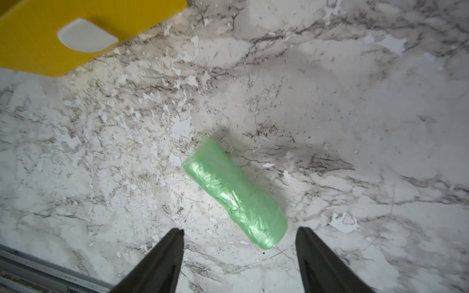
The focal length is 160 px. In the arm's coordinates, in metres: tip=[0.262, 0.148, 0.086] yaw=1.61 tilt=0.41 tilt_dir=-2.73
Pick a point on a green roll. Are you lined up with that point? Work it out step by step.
Green roll: pixel (253, 210)
Spot straight below the gripper: (245, 203)
Gap right in the image ≈ 0.007 m
Gap up in the image ≈ -0.005 m
Image right, in the arm's axes = (cos(yaw), sin(yaw)) = (cos(1.61), sin(1.61)) = (-0.039, 0.999)
Image up, in the arm's axes = (-sin(yaw), cos(yaw)) = (-0.999, -0.039)
Move = gap right × image right + gap up × image up = 0.007 × (-0.039, 0.999) + (-0.005) × (-0.999, -0.039) = (0.005, 0.007) m
Goal = tip + move = (0.262, 0.148) + (0.005, 0.007) = (0.267, 0.155) m
Distance to move = √(0.005² + 0.007²) = 0.009 m
Lined up (within 0.02 m)? 0.009 < 0.02, so yes
